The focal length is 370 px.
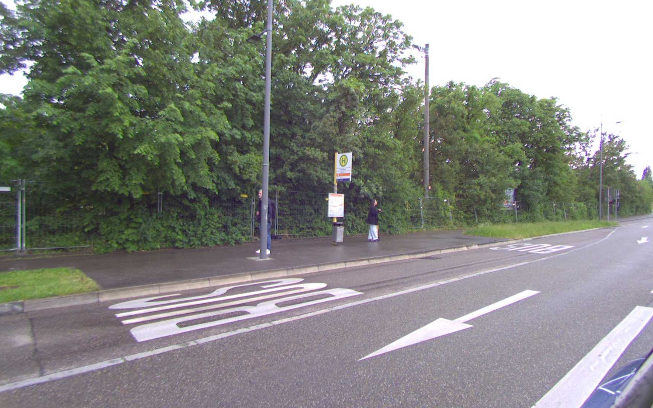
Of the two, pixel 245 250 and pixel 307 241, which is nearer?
pixel 245 250

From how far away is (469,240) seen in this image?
635 inches

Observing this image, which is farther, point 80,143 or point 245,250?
point 245,250

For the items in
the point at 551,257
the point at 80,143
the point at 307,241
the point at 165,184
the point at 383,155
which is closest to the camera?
the point at 80,143

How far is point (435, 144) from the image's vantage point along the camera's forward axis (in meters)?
26.2

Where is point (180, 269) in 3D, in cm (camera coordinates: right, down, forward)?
(-330, 141, 814)

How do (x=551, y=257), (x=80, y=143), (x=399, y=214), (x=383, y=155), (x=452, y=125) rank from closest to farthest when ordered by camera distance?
(x=80, y=143) < (x=551, y=257) < (x=383, y=155) < (x=399, y=214) < (x=452, y=125)

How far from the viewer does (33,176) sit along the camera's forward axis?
10.1 metres

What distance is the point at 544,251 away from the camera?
13.9m

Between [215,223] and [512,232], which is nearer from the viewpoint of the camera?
[215,223]

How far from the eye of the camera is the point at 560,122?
34.3 m

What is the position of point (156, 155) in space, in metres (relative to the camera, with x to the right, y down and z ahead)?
(-4.42, -1.21, 9.41)

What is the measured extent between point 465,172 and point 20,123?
24.4 metres

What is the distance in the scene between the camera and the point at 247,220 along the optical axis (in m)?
14.1

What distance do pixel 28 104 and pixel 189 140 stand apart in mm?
5131

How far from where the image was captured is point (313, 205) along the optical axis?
54.9 feet

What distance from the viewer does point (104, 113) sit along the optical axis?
988 cm

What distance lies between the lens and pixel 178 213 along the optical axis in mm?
12679

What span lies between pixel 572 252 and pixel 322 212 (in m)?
9.83

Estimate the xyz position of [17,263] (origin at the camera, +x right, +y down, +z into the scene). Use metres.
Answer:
(-7.30, 1.35, 8.42)

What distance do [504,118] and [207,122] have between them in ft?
101

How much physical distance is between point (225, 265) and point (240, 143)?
7090mm

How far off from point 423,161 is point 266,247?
18.1m
